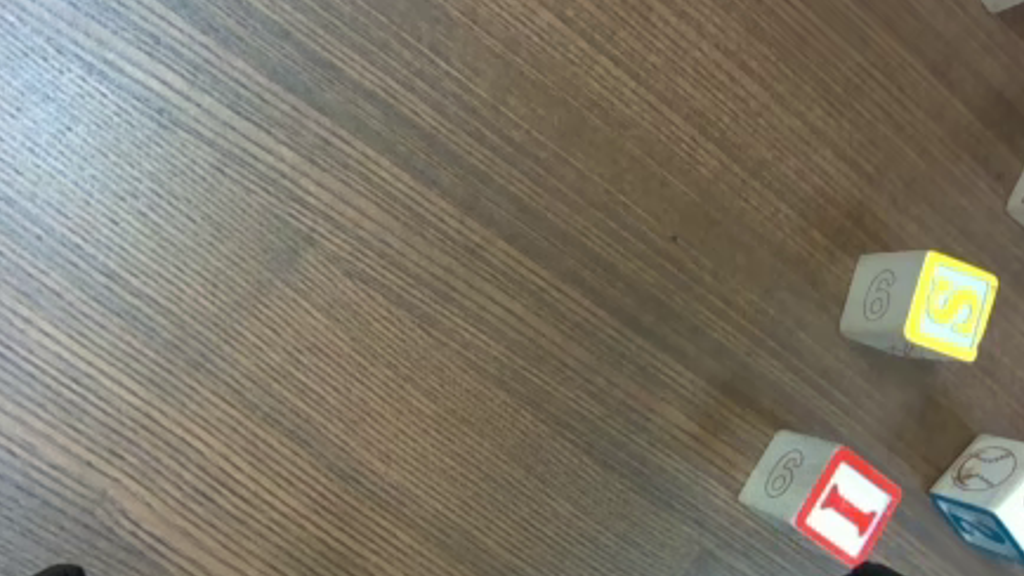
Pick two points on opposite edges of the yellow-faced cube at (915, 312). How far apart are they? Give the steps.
Physical size: about 3.3 cm
Edge pixels: (902, 354), (935, 253)
Size in pixels = sqrt((935 - 902)^2 + (354 - 253)^2) = 106 px
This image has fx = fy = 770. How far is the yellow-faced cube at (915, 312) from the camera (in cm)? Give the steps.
Depth = focal length * physical size / size in pixels = 770 * 3.3 / 106 = 24.0 cm
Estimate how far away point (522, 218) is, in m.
0.242
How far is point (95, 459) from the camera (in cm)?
21.8
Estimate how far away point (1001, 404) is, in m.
0.285
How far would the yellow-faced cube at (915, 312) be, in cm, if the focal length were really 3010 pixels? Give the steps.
Depth = focal length * physical size / size in pixels = 3010 * 3.3 / 106 = 93.7 cm
